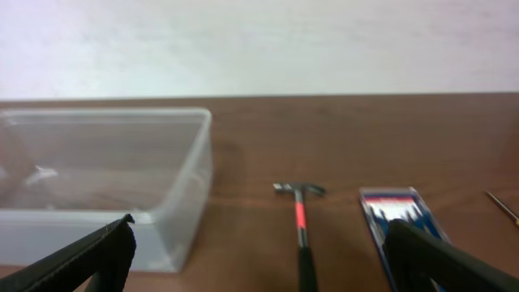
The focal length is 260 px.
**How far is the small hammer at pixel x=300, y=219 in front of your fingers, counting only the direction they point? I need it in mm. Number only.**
171

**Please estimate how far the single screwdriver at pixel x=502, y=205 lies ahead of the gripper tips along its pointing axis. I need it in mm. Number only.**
188

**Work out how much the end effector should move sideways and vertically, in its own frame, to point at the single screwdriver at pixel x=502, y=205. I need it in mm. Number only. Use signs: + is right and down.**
(296, 127)

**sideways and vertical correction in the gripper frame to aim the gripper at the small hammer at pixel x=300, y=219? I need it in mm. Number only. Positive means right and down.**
(49, 134)

